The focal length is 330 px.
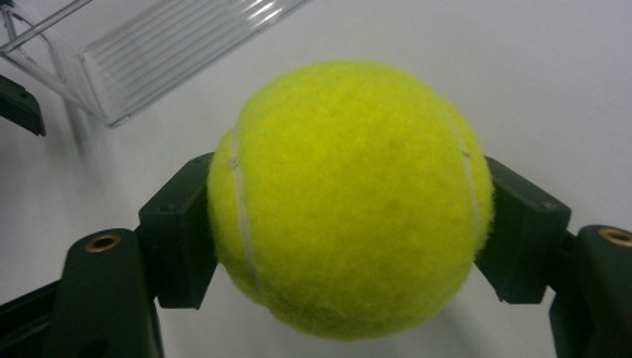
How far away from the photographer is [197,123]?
0.21m

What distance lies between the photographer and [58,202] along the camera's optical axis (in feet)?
0.69

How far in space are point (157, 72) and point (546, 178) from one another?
0.25 m

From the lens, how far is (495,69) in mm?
182

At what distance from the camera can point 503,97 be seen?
0.17 metres

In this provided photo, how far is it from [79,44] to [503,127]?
1.049ft

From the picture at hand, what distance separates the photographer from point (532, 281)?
0.07 metres

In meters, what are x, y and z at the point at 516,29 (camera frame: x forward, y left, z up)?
(0.189, -0.118, 0.088)

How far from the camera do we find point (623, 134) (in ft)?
0.50

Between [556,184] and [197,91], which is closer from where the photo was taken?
[556,184]

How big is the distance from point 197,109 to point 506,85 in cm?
18.7

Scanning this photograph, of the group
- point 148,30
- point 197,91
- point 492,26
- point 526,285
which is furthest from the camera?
point 148,30

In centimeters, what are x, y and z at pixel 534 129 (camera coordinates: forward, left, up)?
(16.3, -11.1, 2.5)

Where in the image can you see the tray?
[149,45]

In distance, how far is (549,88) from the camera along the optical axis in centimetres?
17.0

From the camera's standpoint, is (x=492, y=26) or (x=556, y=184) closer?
(x=556, y=184)

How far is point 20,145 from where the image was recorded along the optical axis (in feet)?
0.78

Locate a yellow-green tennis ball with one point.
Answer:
(351, 197)

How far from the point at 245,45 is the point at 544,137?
0.634 ft
